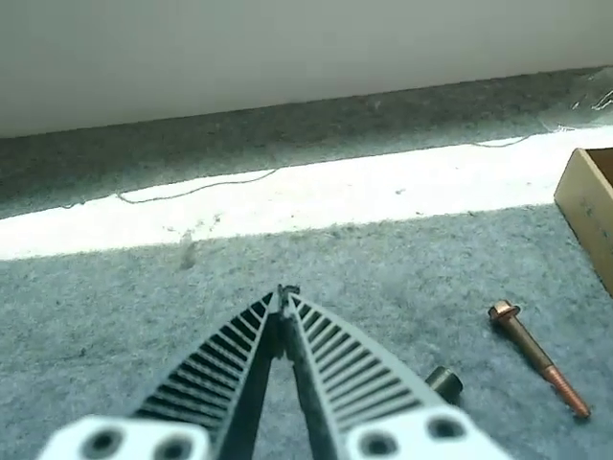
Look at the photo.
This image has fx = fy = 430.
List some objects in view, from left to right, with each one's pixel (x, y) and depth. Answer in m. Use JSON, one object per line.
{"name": "black cylinder", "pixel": [442, 379], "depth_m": 0.244}
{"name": "copper bolt", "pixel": [503, 313], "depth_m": 0.272}
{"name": "cardboard box", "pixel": [583, 194], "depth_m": 0.316}
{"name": "clear plastic bag", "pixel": [588, 103], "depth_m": 0.451}

